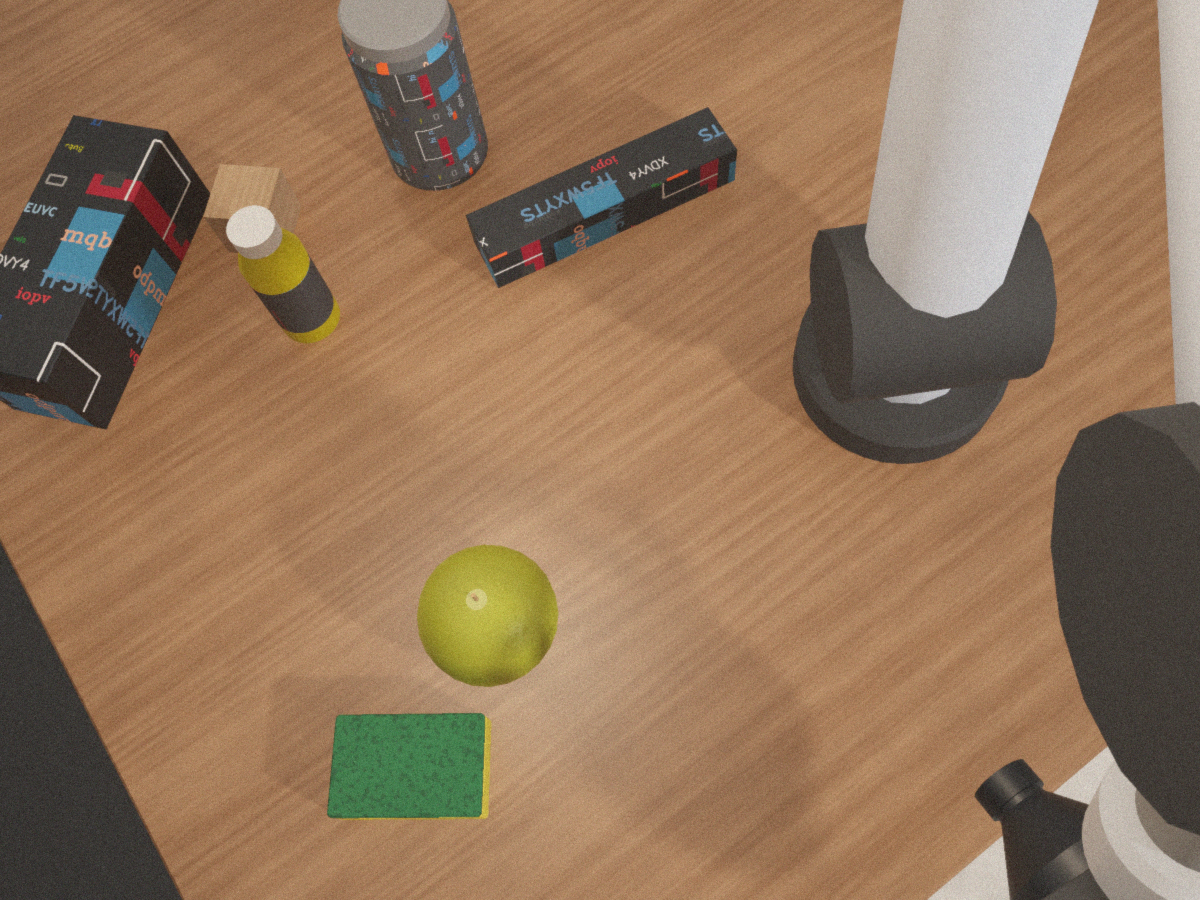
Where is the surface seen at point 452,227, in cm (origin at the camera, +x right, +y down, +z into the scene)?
(-10.7, -16.2, 75.1)

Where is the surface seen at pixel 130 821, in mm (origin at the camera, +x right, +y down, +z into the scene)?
(-570, 451, 1252)

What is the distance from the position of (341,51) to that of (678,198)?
0.308 metres

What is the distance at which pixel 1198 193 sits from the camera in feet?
0.777

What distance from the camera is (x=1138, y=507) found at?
0.805 ft

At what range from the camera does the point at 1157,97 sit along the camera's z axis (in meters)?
0.752

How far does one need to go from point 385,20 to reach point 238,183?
6.62 inches

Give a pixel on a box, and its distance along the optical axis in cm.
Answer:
[603,196], 70.9 cm

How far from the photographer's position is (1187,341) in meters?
0.249

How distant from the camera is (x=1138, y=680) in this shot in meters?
0.258

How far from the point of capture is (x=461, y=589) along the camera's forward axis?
1.876 ft

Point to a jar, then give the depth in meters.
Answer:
(416,88), 0.660 meters

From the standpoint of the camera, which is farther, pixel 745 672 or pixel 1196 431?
pixel 745 672

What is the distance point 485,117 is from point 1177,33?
0.611m

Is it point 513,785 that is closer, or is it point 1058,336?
point 513,785

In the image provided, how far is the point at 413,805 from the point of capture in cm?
57.6

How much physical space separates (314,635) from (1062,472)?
0.485 metres

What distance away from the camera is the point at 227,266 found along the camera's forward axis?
75.2cm

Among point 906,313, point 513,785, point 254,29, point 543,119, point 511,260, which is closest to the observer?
point 906,313
